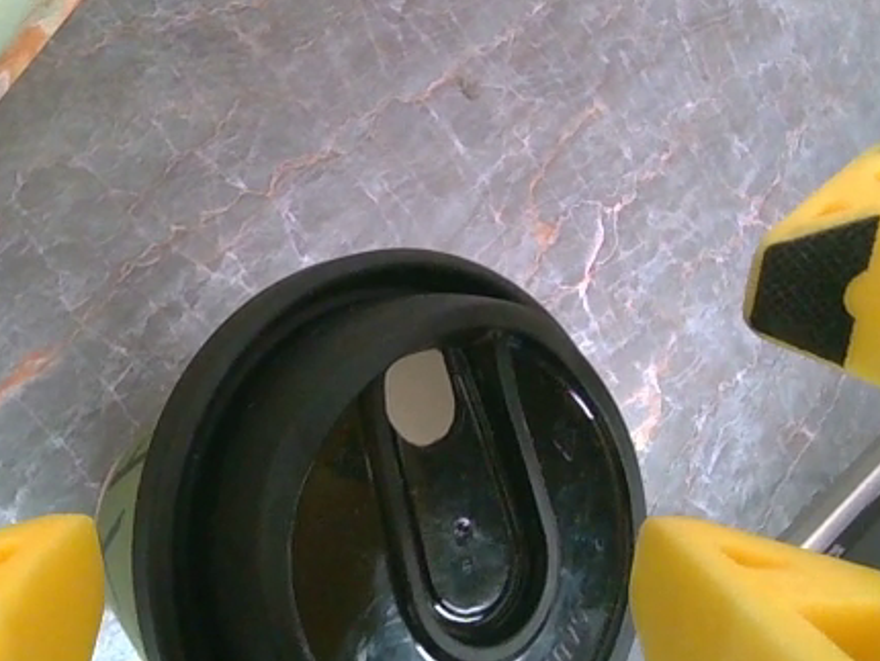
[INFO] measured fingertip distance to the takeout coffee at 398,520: 23 millimetres.
